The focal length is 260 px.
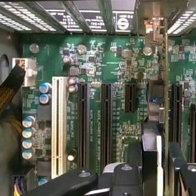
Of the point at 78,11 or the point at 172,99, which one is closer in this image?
the point at 78,11

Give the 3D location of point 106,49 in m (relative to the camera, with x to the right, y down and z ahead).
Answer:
(0.008, -0.043, 0.228)

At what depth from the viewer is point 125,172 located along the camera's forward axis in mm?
109

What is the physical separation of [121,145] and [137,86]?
54 mm

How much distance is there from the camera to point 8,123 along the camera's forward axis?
0.757ft

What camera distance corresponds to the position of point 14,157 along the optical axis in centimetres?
24.5

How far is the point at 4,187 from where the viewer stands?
0.228 m

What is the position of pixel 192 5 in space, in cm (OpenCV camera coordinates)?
(4.9, -4.8, 12.5)

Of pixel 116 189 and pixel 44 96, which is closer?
pixel 116 189

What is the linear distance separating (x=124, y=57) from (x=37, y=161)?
0.390 ft

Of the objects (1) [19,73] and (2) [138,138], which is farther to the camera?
(2) [138,138]

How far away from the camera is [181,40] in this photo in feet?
0.725

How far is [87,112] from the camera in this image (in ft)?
0.751

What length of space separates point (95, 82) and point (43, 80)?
4.6cm

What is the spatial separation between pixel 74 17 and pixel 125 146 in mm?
121

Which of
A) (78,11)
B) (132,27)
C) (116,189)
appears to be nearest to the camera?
(116,189)

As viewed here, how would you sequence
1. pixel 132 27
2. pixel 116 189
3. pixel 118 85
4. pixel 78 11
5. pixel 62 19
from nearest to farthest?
1. pixel 116 189
2. pixel 78 11
3. pixel 62 19
4. pixel 132 27
5. pixel 118 85

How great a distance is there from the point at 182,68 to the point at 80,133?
0.107 metres

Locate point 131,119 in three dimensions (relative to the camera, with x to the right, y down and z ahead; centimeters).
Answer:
(3.0, 1.9, 23.0)

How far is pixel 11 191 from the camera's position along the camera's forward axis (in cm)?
24.0

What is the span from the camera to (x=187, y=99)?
223 mm

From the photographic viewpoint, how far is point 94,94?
232mm

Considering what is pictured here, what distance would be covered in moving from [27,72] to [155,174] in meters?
0.133
